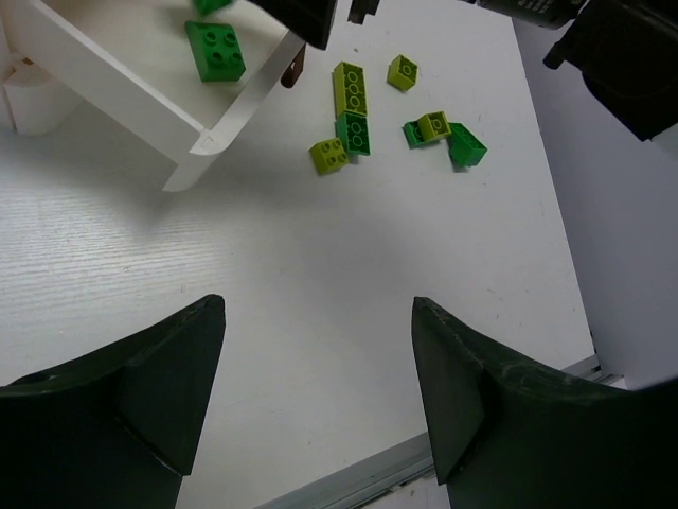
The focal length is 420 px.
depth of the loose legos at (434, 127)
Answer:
About 54.4 centimeters.
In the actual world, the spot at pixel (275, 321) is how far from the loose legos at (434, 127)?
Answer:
About 33.0 centimeters.
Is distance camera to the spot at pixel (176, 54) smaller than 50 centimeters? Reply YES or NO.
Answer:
YES.
